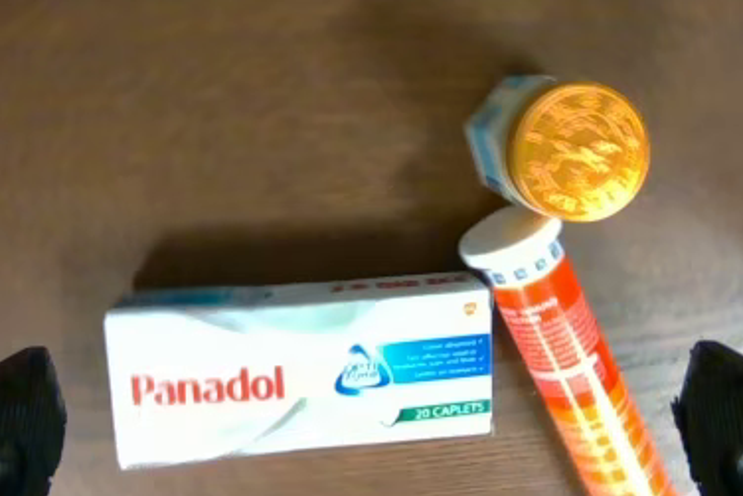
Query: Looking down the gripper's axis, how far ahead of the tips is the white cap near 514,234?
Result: 105 millimetres.
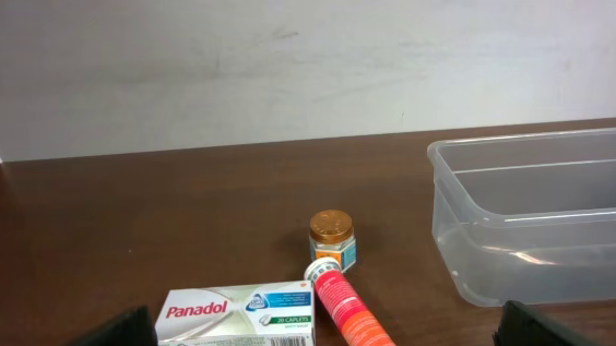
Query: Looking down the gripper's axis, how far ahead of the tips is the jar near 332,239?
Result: 197 millimetres.
